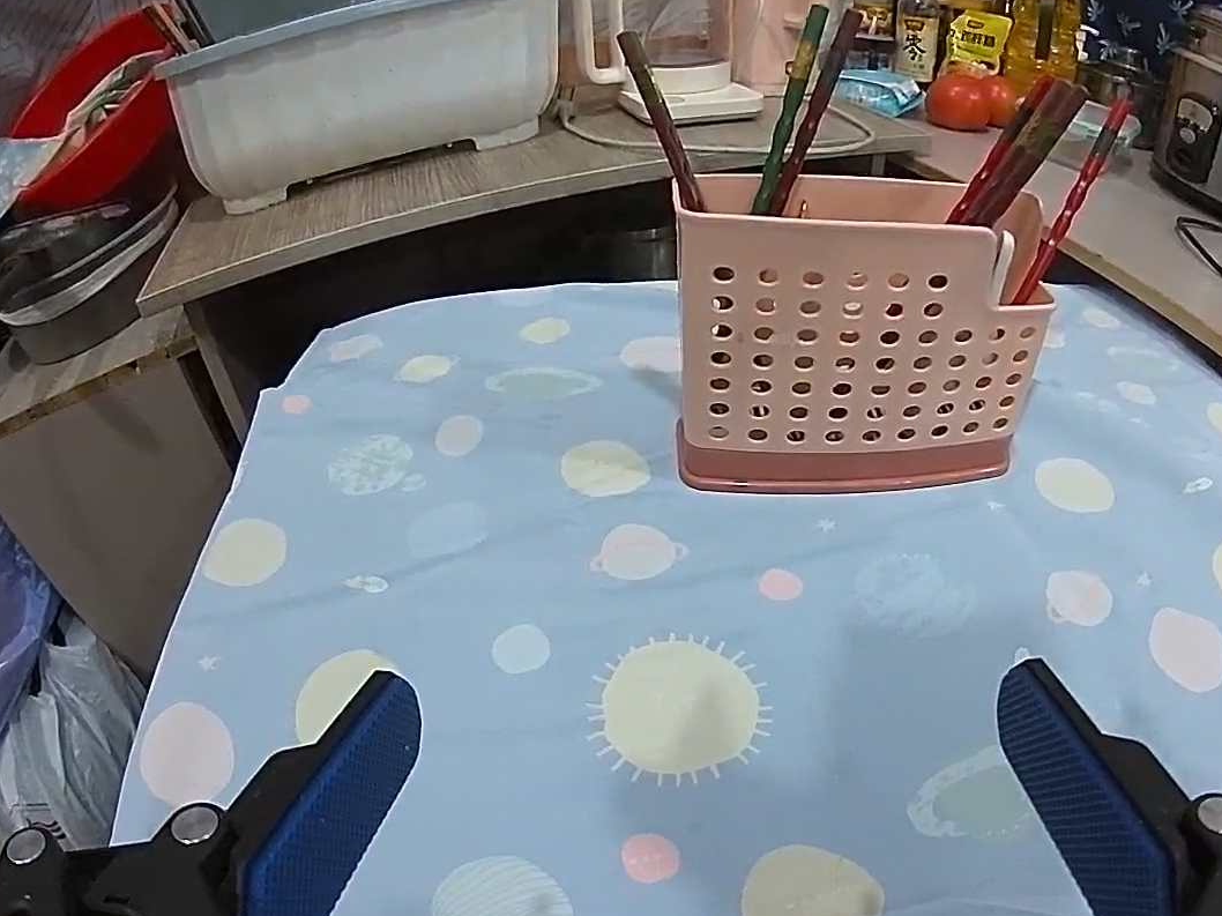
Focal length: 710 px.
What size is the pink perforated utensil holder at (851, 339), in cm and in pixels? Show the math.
Physical size ≈ 16.0 cm
Opposite edges: (865, 177), (865, 490)
Apparent size = 490 − 177 = 313 px
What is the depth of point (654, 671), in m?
0.28
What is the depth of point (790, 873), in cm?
21.5
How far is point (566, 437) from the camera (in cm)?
39.4
